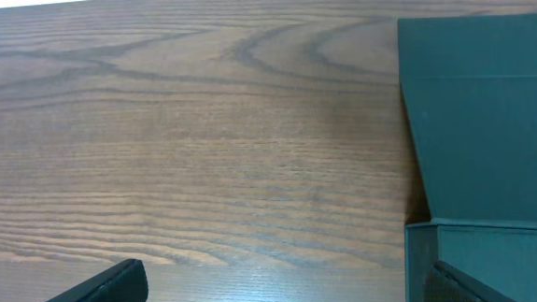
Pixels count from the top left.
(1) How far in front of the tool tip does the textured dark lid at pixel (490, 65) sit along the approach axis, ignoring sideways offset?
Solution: 283 mm.
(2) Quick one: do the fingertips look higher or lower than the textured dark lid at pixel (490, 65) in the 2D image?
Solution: Lower.
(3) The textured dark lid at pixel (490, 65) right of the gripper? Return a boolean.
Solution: True
